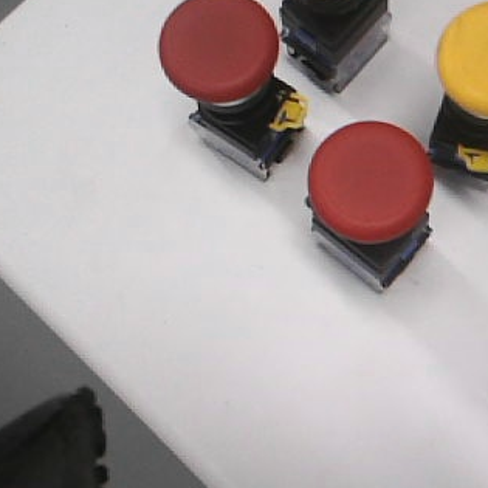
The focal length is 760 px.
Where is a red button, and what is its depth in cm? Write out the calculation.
Position in the image: (369, 171)
Opposite edges: (309, 182), (433, 182)
Size in pixels = 433 - 309 = 124 px
True size: about 3.8 cm
Depth = focal length * true size / size in pixels = 760 * 3.8 / 124 = 23.3 cm
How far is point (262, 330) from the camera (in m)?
0.29
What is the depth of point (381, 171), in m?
0.23
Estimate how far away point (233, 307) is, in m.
0.30
